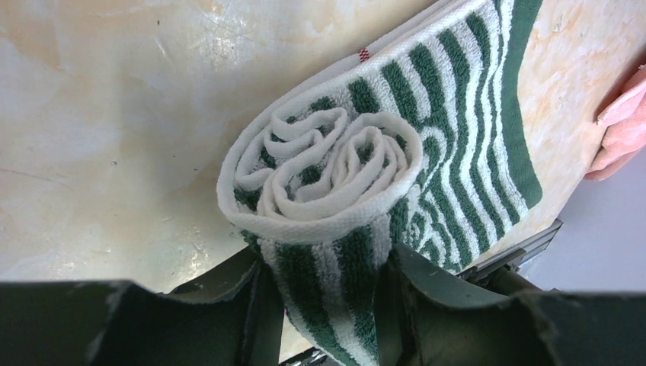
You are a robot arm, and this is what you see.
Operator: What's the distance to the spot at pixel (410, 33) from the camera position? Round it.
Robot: 0.14 m
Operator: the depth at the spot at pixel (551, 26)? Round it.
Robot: 0.24 m
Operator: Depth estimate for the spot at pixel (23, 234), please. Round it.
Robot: 0.10 m
